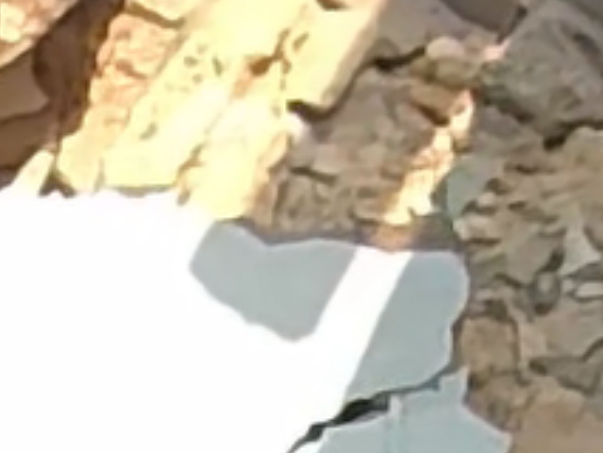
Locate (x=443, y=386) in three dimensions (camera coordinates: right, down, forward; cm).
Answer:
(10.7, 12.1, 132.7)

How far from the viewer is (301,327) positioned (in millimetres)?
1333

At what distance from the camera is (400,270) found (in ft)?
4.436

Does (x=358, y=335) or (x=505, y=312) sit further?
(x=505, y=312)

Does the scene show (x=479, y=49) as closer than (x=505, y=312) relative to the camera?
No

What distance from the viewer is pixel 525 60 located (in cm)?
170.7

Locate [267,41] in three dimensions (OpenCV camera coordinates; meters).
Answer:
(-0.031, -0.173, 1.650)

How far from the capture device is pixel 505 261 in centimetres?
158.7

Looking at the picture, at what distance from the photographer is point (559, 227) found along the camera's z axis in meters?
1.613

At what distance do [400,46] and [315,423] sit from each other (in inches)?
20.21

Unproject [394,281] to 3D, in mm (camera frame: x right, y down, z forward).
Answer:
(72, 42, 1348)

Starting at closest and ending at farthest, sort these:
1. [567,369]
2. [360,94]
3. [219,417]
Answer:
[219,417]
[567,369]
[360,94]

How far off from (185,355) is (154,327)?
32 mm

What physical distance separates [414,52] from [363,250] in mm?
405

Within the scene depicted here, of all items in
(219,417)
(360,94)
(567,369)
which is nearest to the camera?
(219,417)

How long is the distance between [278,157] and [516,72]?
271 mm

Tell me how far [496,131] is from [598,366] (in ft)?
0.950

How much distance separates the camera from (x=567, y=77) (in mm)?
1696

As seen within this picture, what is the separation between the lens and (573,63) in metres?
1.703

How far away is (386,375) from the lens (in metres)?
1.331

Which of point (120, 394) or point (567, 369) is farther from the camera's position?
point (567, 369)

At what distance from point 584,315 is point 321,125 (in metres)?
0.307

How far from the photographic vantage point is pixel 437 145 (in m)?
1.662
